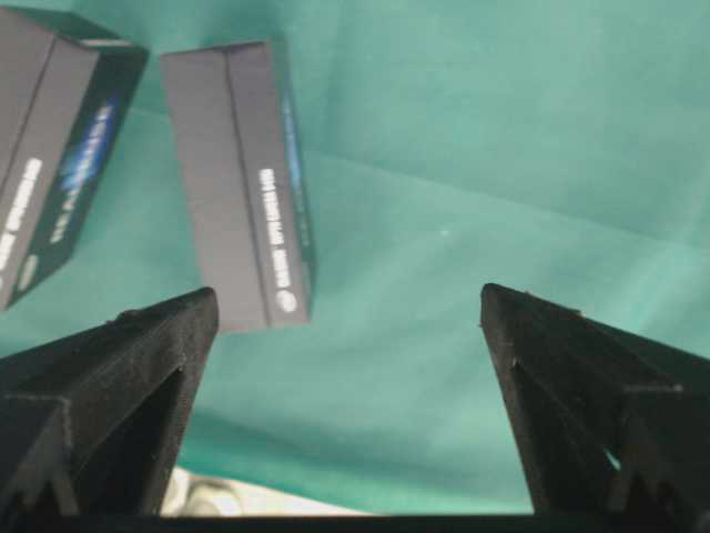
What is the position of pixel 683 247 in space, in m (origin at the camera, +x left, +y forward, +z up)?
(-0.212, 0.459, 0.018)

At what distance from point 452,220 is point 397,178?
4.4 centimetres

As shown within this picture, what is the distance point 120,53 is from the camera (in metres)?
0.368

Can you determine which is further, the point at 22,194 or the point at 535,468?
the point at 22,194

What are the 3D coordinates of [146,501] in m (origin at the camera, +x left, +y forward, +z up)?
(0.034, 0.121, -0.038)

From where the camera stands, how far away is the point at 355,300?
1.549 feet

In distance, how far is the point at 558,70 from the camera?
426 millimetres

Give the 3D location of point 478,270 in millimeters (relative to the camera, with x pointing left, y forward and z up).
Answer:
(-83, 467, 4)

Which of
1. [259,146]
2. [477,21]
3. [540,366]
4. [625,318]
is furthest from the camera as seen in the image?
[625,318]

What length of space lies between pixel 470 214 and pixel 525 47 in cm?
10.4

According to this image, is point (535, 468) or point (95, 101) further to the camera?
point (95, 101)

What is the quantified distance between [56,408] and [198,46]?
36.6cm

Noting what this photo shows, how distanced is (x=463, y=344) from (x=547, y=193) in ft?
0.373

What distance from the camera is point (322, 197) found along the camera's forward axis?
17.72 inches

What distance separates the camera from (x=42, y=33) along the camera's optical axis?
1.076 ft

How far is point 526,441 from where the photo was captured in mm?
132

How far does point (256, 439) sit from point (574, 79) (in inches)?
12.33

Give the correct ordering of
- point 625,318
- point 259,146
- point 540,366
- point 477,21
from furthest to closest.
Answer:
point 625,318
point 477,21
point 259,146
point 540,366

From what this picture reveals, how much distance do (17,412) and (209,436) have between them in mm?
427

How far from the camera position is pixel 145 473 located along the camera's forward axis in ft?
0.399

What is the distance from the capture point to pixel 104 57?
34.5cm

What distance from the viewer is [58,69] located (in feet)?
1.096
